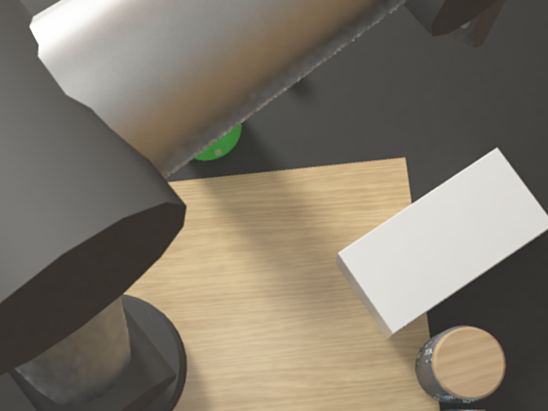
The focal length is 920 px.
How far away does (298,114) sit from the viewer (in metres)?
0.966

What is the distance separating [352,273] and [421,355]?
10.1 cm

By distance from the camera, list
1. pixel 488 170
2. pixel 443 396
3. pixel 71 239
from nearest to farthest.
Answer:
1. pixel 71 239
2. pixel 443 396
3. pixel 488 170

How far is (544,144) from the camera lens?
37.50 inches

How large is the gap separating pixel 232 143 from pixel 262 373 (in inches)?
9.15

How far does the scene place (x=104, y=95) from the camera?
33.7 centimetres

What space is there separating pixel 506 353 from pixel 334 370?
0.170 m

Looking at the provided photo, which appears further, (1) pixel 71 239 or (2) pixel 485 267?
(2) pixel 485 267

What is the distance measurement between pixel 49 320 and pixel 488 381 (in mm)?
528

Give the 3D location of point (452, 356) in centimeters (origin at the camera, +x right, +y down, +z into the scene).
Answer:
(15.5, 13.1, 79.5)

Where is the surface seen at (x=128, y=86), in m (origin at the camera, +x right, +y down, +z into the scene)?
(-0.054, -0.044, 0.341)

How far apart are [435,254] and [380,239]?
54 mm

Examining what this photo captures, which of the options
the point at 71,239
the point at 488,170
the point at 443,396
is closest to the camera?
the point at 71,239

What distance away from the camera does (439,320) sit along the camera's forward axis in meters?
0.917

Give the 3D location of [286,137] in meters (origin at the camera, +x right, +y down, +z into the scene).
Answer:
(0.013, -0.071, 0.961)

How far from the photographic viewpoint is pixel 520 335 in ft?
2.991

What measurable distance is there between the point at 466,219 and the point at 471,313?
10.5 cm

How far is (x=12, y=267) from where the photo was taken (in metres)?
0.293

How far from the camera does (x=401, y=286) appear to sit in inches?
33.91

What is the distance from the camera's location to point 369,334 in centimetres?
91.5

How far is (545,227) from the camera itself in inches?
34.25
